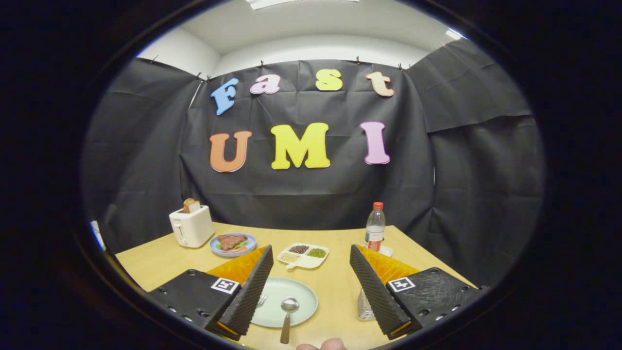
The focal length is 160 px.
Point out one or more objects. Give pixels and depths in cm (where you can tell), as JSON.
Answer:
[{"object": "white divided dish", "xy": [303, 256], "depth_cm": 48.0}, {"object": "pale green plate", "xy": [296, 291], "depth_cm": 27.9}, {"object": "water bottle", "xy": [375, 226]}, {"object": "fork", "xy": [262, 300]}, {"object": "wire cutlery holder", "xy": [365, 305]}, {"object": "spoon", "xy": [288, 311]}]

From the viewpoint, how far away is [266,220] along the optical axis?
913mm

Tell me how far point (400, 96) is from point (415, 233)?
1175mm

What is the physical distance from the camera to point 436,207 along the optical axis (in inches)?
31.83

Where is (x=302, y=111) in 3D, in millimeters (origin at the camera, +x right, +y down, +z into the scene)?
(-86, -507, 943)

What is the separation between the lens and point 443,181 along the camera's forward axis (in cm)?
76.0

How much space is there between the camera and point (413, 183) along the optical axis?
88.5 cm

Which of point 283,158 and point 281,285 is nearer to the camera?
point 281,285

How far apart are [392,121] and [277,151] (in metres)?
0.817

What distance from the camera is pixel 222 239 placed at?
0.503 meters

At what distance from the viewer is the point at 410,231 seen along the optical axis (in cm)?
87.6

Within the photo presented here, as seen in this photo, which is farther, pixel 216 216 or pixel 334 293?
pixel 216 216

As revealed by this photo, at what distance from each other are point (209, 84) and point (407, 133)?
1697 millimetres

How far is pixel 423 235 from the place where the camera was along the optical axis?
0.838 meters

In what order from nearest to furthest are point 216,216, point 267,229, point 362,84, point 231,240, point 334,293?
point 334,293 < point 231,240 < point 267,229 < point 216,216 < point 362,84

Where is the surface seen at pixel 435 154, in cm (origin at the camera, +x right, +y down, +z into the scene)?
(83.0, -18.9, 83.3)

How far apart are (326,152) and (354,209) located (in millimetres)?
436

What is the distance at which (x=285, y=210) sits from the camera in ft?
3.024
